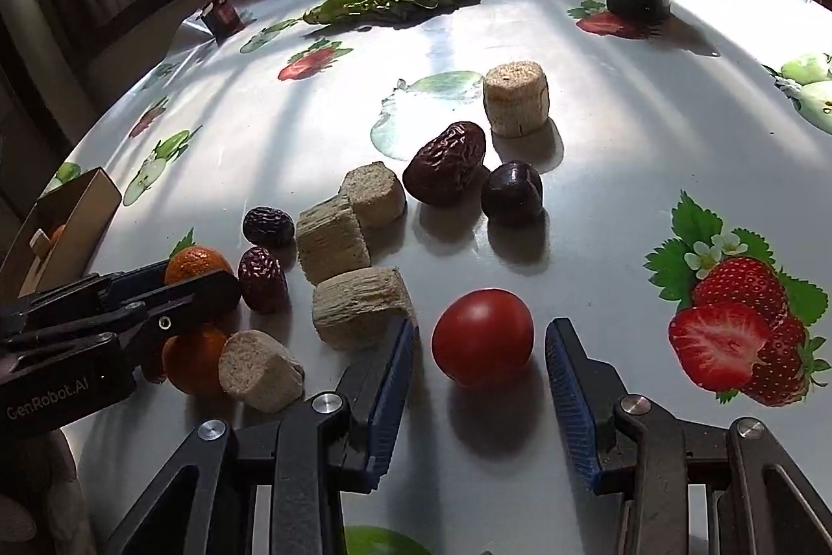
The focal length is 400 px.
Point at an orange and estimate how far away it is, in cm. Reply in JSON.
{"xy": [192, 354], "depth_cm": 11.8}
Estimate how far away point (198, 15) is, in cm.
54.0
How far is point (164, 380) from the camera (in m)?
0.14
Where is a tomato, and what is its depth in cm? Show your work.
Pixel: (484, 333)
Endpoints: (447, 375), (522, 300)
Size in pixels = √((522 − 447)² + (375 − 300)²) = 106 px
Real size ≈ 3.1 cm
Distance from the camera = focal length × real size / size in pixels = 400 × 3.1 / 106 = 11.7 cm
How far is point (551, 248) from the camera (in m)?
0.15
